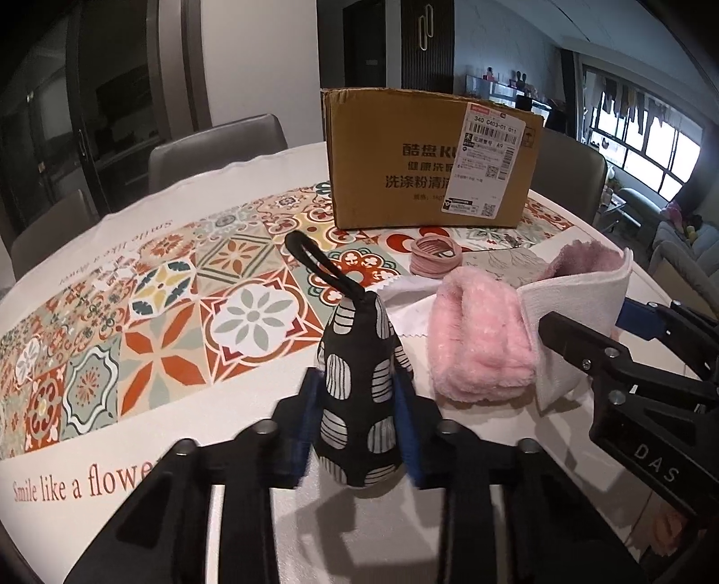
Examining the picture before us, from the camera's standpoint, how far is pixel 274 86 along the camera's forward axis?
101.0 cm

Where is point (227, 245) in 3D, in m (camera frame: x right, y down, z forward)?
(-0.144, -0.067, 0.281)

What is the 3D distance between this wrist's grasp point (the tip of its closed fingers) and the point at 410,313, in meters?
0.086

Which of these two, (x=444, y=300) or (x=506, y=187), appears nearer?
(x=444, y=300)

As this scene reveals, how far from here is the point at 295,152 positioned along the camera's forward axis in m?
0.574

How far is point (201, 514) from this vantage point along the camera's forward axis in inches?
1.89

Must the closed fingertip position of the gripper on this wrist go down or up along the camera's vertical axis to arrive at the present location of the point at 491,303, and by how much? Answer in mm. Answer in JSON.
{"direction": "up", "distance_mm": 36}

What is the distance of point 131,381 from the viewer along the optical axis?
0.158m

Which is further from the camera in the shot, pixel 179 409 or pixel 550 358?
pixel 179 409

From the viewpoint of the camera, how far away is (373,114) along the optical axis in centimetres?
19.8

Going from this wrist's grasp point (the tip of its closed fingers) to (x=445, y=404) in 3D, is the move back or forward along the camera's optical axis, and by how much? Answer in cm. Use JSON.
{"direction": "forward", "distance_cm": 2.2}

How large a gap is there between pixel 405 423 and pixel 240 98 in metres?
1.491

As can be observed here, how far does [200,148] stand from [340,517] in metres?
0.743

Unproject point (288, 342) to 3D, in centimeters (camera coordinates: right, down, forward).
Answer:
(-4.7, 2.5, 18.8)

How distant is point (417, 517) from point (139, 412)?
192 millimetres

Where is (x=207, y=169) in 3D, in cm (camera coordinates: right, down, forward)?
(-36.3, -33.2, 54.4)

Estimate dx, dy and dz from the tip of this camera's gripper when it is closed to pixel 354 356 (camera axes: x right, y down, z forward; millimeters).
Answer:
(0, -17, -35)

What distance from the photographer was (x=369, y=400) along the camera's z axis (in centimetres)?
9.6

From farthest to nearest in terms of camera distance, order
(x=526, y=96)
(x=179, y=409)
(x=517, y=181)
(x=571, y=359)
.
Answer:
1. (x=526, y=96)
2. (x=517, y=181)
3. (x=179, y=409)
4. (x=571, y=359)

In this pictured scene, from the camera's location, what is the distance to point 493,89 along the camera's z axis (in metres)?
2.160

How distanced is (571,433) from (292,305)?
0.742 feet

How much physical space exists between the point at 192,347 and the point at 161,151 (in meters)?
0.621

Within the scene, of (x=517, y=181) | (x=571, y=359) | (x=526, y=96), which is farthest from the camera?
(x=526, y=96)

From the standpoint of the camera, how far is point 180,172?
0.517 metres

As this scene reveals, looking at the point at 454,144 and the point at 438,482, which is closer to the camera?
the point at 438,482

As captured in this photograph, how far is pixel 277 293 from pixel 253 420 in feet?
0.361

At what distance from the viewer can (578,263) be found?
117 mm
